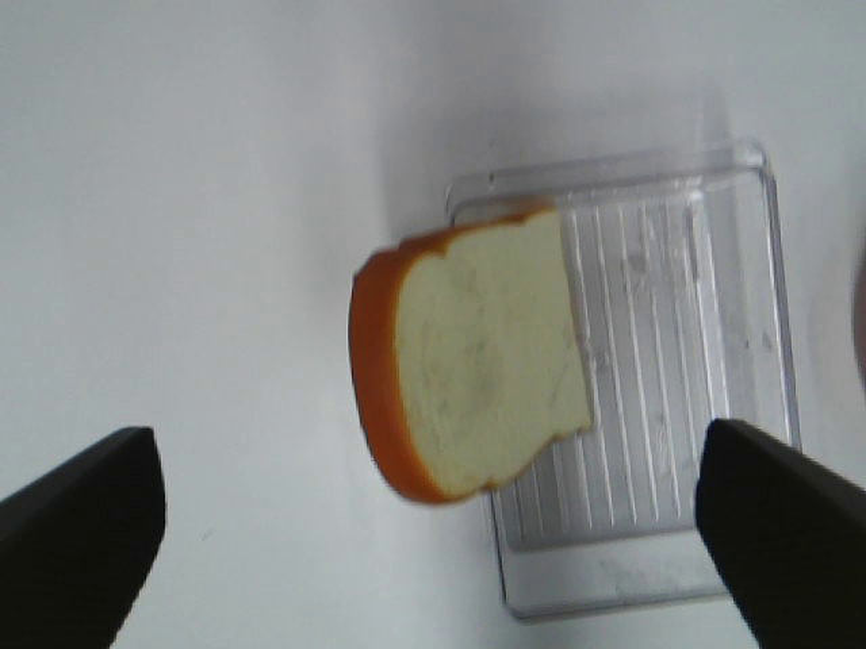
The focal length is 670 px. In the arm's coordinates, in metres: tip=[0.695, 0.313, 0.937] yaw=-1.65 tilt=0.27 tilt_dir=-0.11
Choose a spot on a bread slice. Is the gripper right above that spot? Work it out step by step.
Bread slice: at (467, 365)
Where the gripper would land: (422, 368)
Offset right in the image: about 0.015 m
Offset up in the image: about -0.004 m
Image right, in the arm's axes = (cos(yaw), sin(yaw)) = (cos(-1.65), sin(-1.65)) = (-0.079, -0.997)
Image up, in the arm's axes = (-sin(yaw), cos(yaw)) = (0.997, -0.079)
Move = offset right * image right + offset up * image up = 0.015 * (-0.079, -0.997) + (-0.004) * (0.997, -0.079) = (-0.005, -0.015) m
New position = tip + move = (0.695, 0.313) + (-0.005, -0.015) = (0.690, 0.298) m
Distance to move = sqrt((-0.005)^2 + (-0.015)^2) = 0.016 m
Lined up (within 0.02 m)? 0.016 < 0.02, so yes
